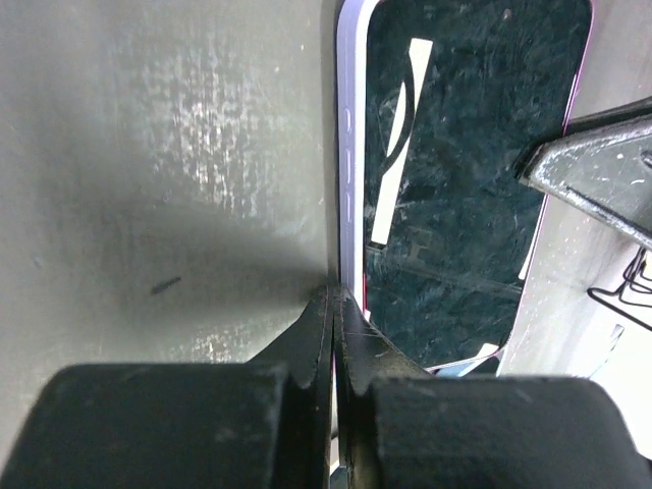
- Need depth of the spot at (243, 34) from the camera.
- 9.3 centimeters, roughly.
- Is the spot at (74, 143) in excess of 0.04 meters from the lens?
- yes
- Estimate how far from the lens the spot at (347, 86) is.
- About 11.3 centimeters from the camera.
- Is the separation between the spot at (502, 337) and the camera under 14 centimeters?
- no
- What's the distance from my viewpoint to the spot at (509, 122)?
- Its depth is about 13.1 centimeters.
